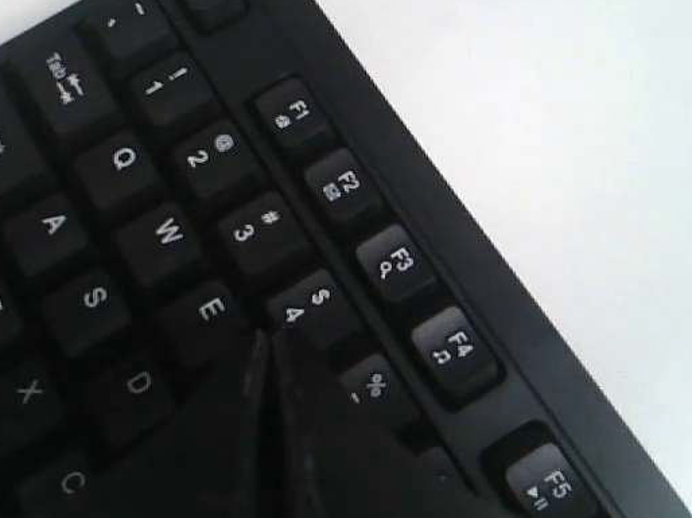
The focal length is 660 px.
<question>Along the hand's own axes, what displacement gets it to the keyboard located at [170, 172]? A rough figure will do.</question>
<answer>The move that takes the tool tip to the keyboard, in its own frame, is 2 cm left, 3 cm up and 4 cm forward.</answer>
